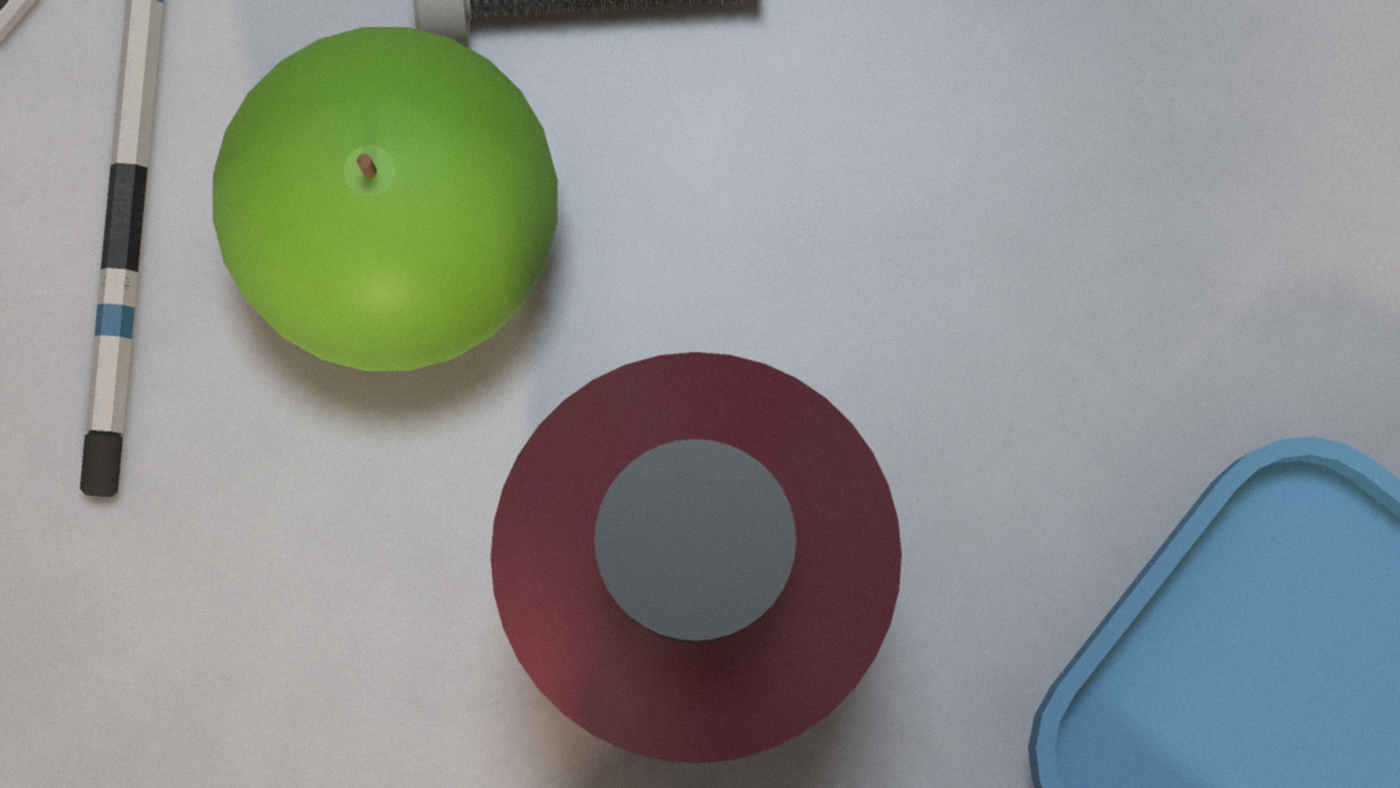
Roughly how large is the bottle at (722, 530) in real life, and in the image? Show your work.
Actual span: about 6.6 cm
Edges: (551, 702), (840, 413)
Apparent span = sqrt((840 - 551)^2 + (702 - 413)^2) = 409 px
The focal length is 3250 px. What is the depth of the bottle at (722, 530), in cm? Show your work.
Distance from the camera = focal length * actual span / apparent span = 3250 * 6.6 / 409 = 52.4 cm
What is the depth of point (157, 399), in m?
0.625
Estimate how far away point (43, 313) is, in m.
0.626
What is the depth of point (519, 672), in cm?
61.9
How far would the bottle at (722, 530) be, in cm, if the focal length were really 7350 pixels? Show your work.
Distance from the camera = focal length * actual span / apparent span = 7350 * 6.6 / 409 = 118.6 cm
